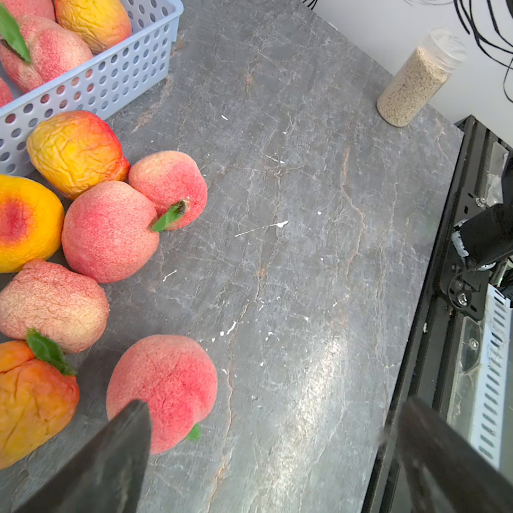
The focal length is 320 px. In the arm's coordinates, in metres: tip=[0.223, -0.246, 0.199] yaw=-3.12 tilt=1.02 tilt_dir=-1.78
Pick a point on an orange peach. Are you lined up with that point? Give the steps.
Orange peach: pixel (1, 213)
Where the gripper would land if it went straight down: (200, 418)
Offset right in the image ≈ -0.147 m
Offset up in the image ≈ 0.112 m
Image right, in the arm's axes = (cos(yaw), sin(yaw)) = (cos(-3.12), sin(-3.12)) = (-1.000, -0.022)
Image up, in the arm's axes = (-sin(yaw), cos(yaw)) = (0.022, -1.000)
Move = offset right × image right + offset up × image up = -0.147 × (-1.000, -0.022) + 0.112 × (0.022, -1.000) = (0.149, -0.109) m
Target = tip + move = (0.223, -0.246) + (0.149, -0.109) = (0.372, -0.355) m
Length of the move = √(0.149² + (-0.109)²) = 0.185 m
Lined up (within 0.02 m)? 0.185 ≥ 0.02, so no
